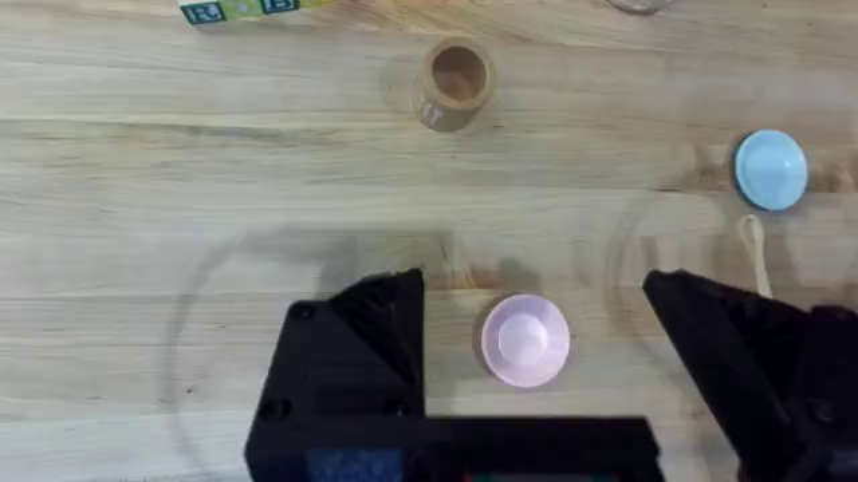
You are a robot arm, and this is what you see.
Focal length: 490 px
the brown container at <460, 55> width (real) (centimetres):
5.7
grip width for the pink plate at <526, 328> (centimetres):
7.8
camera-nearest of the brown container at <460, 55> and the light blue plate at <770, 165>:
brown container
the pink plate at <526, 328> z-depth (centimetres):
42.8
